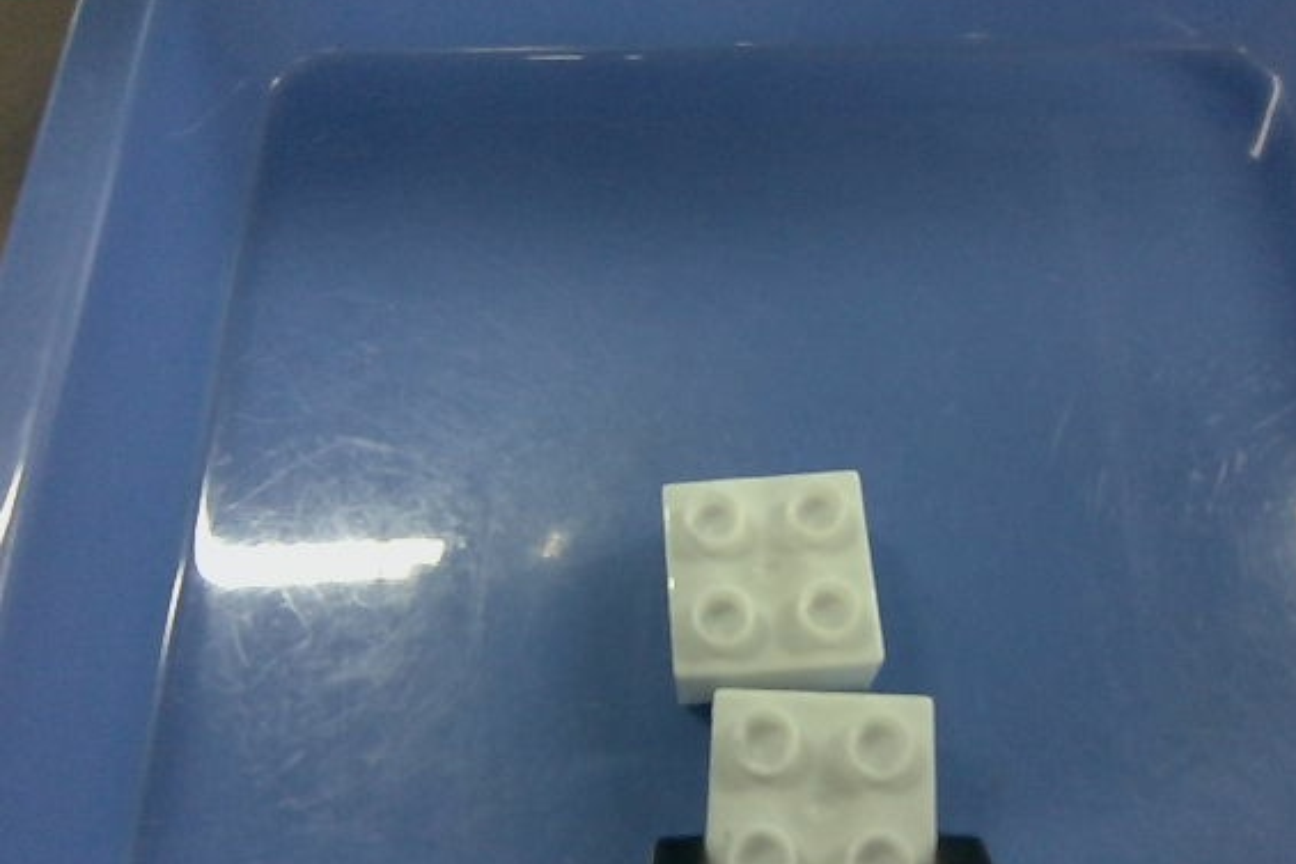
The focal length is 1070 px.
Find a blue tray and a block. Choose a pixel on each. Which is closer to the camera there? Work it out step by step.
Blue tray: pixel (400, 269), depth ≈ 20.9 cm
Block: pixel (822, 805), depth ≈ 14.6 cm
Comparison: 14.6 < 20.9
Closer: block
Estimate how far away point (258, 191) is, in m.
0.22
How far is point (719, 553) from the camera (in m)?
0.17
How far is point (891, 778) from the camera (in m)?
0.15
